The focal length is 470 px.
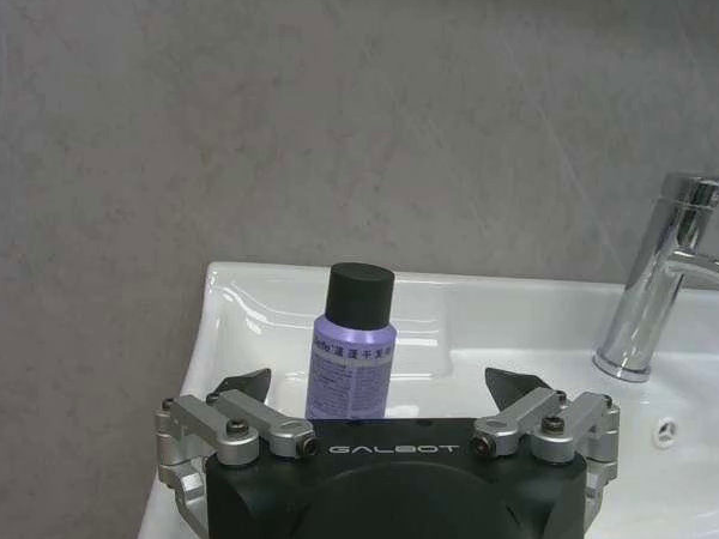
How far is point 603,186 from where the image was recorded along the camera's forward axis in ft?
1.536

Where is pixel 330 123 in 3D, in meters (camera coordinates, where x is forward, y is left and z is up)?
(0.395, 0.025, 0.123)

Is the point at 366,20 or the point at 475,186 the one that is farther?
the point at 475,186

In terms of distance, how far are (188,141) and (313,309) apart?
172mm

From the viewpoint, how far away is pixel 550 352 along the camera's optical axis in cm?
47.1

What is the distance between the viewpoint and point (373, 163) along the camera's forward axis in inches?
16.23

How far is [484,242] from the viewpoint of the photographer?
18.02 inches

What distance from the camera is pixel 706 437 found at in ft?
1.362

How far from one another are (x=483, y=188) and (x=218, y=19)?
10.53 inches

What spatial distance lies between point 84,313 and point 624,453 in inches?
18.84

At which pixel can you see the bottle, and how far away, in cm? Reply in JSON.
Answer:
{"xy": [352, 341], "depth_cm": 23.3}

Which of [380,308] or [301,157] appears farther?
[301,157]

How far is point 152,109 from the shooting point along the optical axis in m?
0.365

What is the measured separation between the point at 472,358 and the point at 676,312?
246 mm

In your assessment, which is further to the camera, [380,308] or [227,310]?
[227,310]

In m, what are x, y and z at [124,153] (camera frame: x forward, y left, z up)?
(0.370, 0.188, 0.092)

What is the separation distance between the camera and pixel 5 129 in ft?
1.143

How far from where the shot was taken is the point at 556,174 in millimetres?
454
